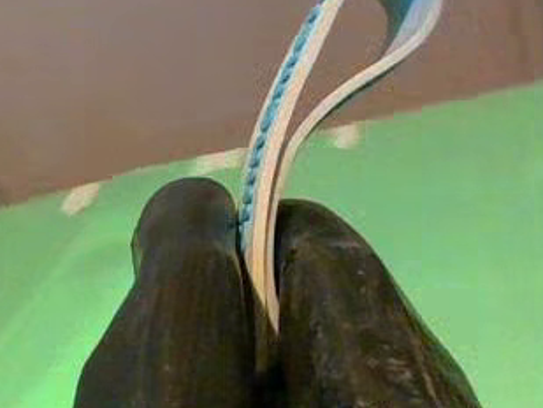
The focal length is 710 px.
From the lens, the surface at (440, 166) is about 0.496 m away.
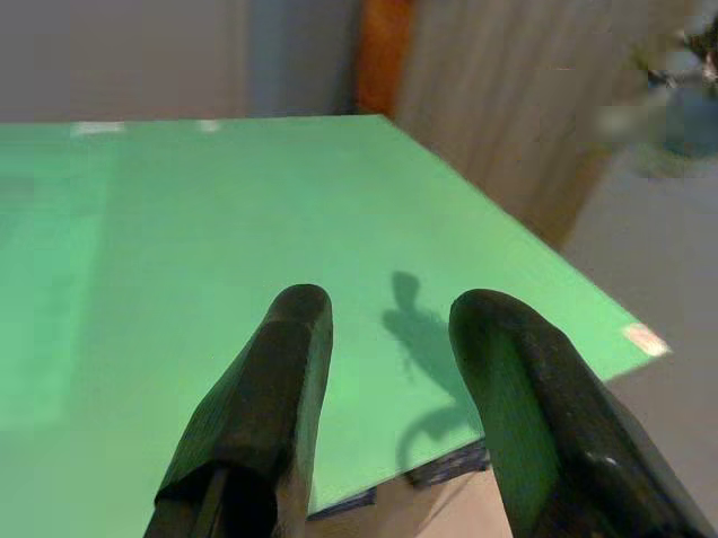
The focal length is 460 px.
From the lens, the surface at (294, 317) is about 0.077 m away.
